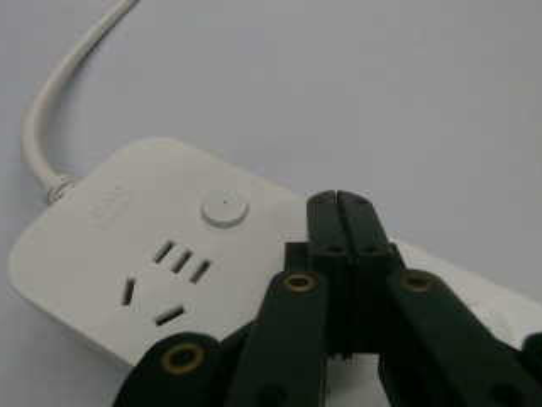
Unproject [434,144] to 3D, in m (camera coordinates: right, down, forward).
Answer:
(0.084, -0.030, 0.182)

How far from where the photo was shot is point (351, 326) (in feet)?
0.252

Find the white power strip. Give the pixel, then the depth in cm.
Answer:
(141, 263), 10.7 cm

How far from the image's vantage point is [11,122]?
184 mm

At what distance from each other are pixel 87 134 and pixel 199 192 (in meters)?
0.090

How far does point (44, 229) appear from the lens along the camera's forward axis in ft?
0.369

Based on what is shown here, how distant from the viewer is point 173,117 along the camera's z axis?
18.8 centimetres

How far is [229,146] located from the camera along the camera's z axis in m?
0.178

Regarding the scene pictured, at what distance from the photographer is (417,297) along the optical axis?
0.065 m

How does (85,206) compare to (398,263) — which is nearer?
(398,263)

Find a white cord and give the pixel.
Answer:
[46,94]

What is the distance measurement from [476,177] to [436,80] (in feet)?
0.251

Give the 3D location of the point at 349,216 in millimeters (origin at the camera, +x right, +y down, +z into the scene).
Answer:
(19, 3, 89)

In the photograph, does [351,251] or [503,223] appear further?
[503,223]

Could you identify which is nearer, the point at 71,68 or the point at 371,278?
the point at 371,278

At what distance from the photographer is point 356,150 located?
0.179 metres

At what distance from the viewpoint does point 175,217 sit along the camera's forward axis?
11.7 cm

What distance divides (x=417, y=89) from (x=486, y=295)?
14.4 cm

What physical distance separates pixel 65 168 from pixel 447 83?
210 millimetres
